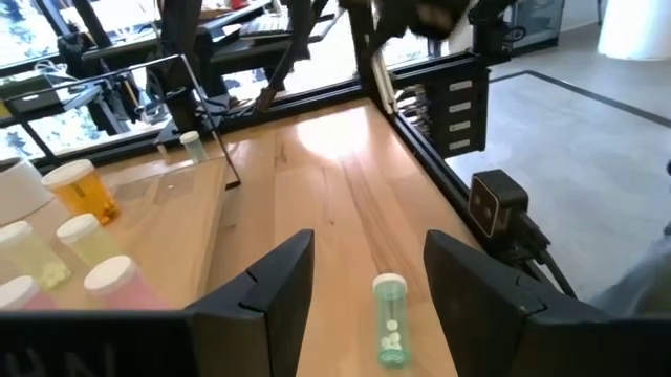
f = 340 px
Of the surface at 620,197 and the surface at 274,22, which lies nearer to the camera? The closer one is the surface at 274,22.
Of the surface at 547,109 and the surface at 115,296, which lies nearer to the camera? The closer one is the surface at 115,296.
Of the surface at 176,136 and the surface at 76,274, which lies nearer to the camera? The closer one is the surface at 76,274.
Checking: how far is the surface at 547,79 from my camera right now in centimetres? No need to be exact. Close to 264 centimeters.
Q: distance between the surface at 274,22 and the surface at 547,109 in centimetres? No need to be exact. Close to 199 centimeters.
